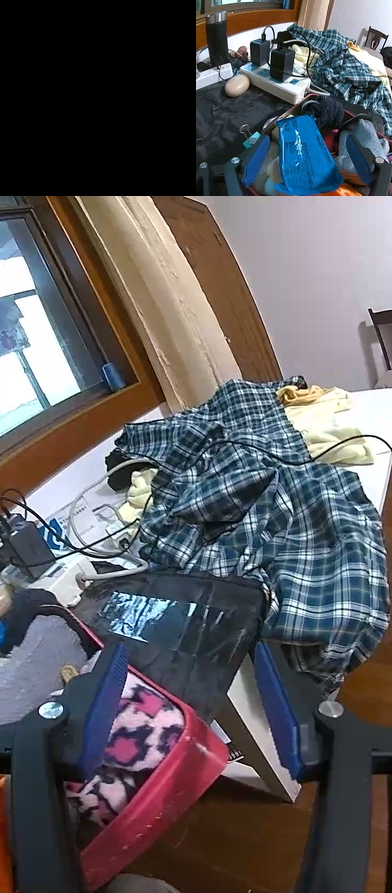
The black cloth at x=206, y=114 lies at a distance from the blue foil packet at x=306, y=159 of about 0.241 metres.
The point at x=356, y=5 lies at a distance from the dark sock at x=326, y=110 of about 2.410 metres.
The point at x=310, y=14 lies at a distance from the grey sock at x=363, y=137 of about 1.116 metres.
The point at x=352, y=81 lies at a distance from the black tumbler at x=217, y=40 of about 0.416 metres.
